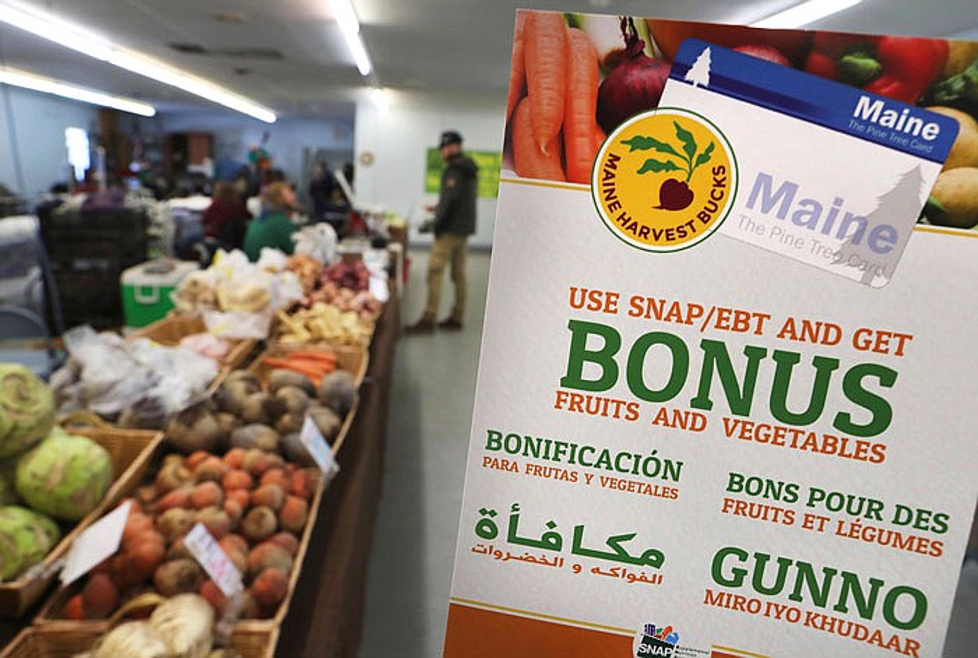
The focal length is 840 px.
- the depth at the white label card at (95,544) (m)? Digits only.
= 1.031
